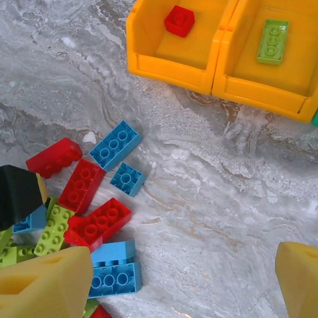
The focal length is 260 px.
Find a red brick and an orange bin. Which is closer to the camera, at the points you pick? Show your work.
Red brick: at (179, 20), depth ≈ 36.8 cm
Orange bin: at (265, 92), depth ≈ 29.5 cm
Compare the depths: 29.5 < 36.8
Answer: orange bin
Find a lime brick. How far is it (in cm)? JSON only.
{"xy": [272, 41], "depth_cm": 34.6}
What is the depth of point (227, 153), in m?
0.328
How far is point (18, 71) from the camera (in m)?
0.423
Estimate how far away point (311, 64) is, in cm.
33.7
